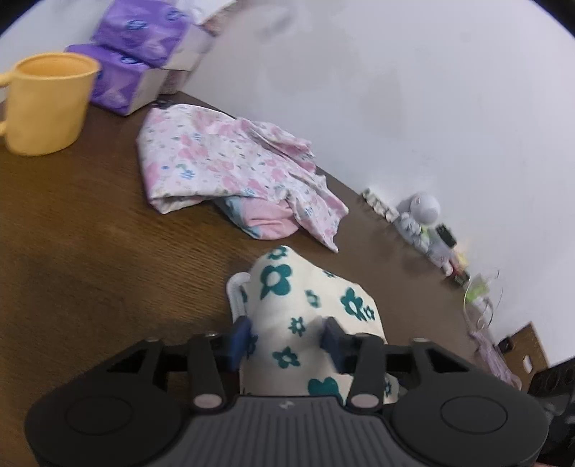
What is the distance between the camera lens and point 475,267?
2.895 ft

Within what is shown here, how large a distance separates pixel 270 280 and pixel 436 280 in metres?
0.614

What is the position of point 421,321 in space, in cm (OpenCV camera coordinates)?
(22.7, 10.4, 40.1)

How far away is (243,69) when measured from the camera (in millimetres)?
421

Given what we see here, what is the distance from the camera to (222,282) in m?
0.207

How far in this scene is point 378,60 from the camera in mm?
410

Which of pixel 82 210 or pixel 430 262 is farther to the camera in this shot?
pixel 430 262

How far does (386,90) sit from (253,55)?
284 millimetres

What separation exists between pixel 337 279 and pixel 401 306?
0.776 ft

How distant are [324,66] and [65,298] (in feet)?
1.806

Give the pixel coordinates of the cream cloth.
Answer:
(305, 305)

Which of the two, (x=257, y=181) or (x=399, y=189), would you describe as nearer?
(x=257, y=181)

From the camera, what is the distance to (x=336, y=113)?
500 millimetres

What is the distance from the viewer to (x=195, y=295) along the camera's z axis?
184 mm

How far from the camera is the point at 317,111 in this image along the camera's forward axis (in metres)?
0.495

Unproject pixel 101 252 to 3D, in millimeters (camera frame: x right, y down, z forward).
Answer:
(-128, -5, 153)

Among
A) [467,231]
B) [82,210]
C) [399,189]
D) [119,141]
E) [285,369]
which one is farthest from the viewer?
[467,231]

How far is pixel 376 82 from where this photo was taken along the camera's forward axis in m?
0.446
